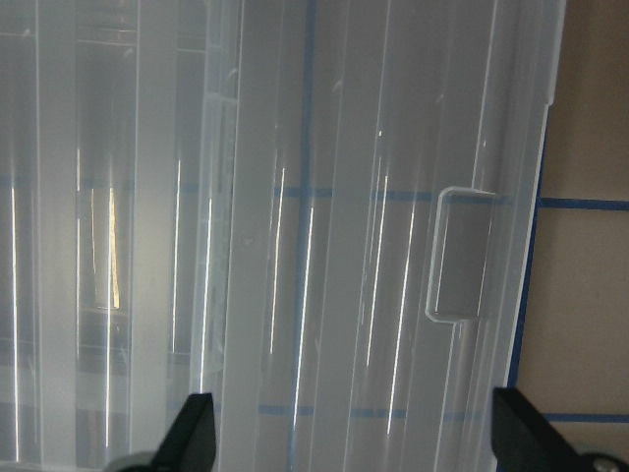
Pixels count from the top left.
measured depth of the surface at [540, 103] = 281mm
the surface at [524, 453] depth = 123mm
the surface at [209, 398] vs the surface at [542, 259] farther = the surface at [542, 259]
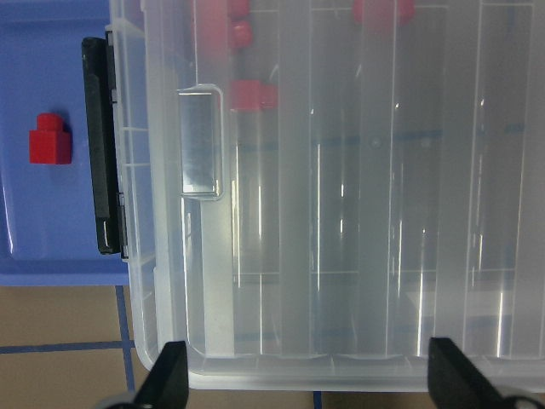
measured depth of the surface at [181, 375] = 138mm
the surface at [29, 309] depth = 501mm
